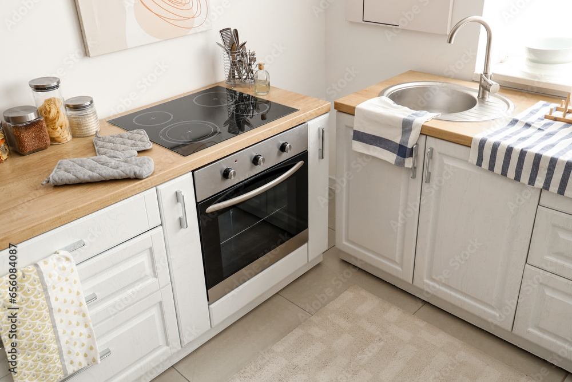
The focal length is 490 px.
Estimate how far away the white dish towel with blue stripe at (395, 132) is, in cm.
196.6
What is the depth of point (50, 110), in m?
1.757
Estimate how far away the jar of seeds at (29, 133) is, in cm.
169.0
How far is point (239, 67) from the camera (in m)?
2.289
